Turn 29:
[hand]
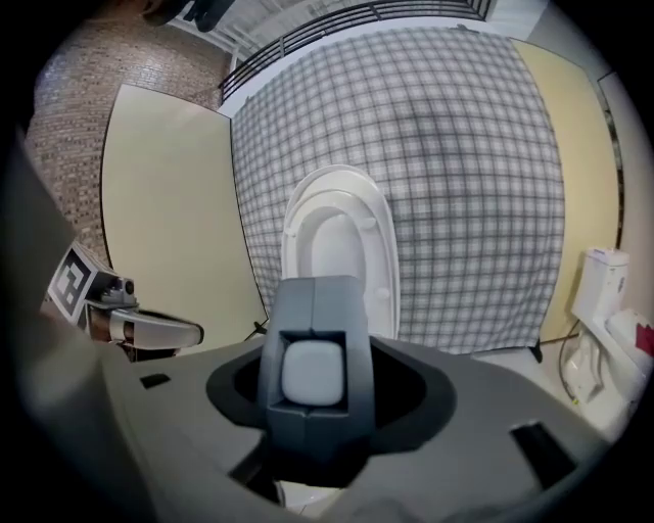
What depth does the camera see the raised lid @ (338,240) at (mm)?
about 476 millimeters
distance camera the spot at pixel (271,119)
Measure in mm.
about 668 millimeters
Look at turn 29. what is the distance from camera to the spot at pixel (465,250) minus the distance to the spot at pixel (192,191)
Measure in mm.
about -238 millimeters
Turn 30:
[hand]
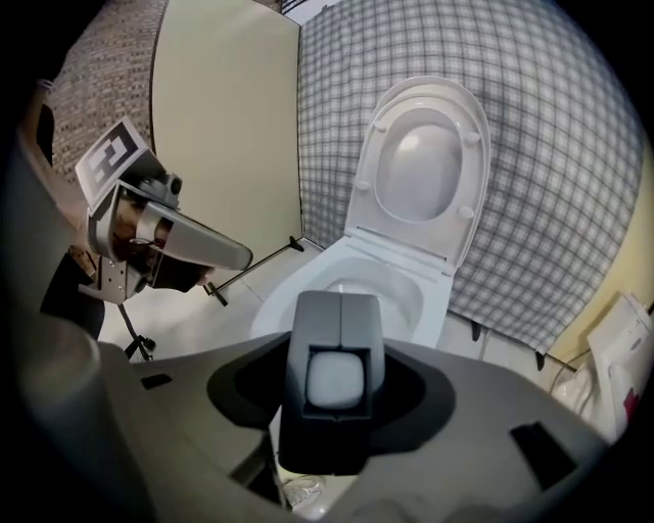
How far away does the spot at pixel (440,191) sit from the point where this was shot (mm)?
about 356 millimeters
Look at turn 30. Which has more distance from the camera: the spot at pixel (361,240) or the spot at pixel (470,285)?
the spot at pixel (470,285)
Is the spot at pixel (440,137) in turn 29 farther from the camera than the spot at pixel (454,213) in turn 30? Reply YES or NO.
YES
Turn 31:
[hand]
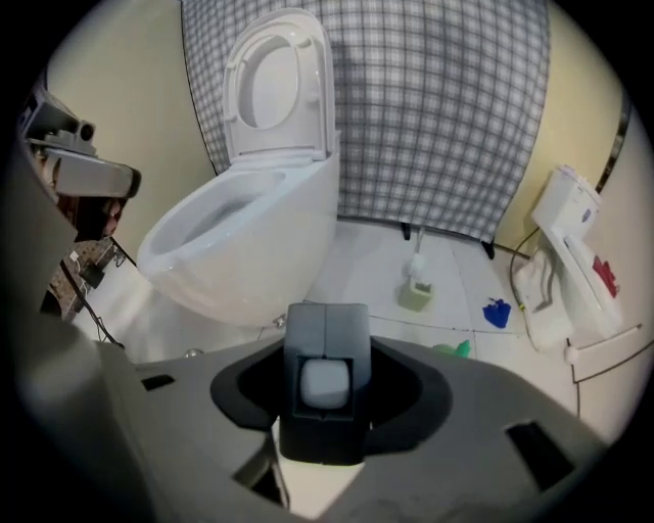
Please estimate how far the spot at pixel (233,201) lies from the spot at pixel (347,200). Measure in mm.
about 549 millimeters
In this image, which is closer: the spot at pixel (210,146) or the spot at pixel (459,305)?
the spot at pixel (459,305)
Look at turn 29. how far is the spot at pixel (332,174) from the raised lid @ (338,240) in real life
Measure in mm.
about 201 millimeters
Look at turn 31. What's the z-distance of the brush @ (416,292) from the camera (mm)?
about 463 millimeters
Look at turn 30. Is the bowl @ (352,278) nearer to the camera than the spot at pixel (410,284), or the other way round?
the spot at pixel (410,284)
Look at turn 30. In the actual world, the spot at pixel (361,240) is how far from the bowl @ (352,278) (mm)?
about 126 millimeters
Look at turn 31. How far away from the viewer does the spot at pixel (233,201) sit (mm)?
about 452 millimeters
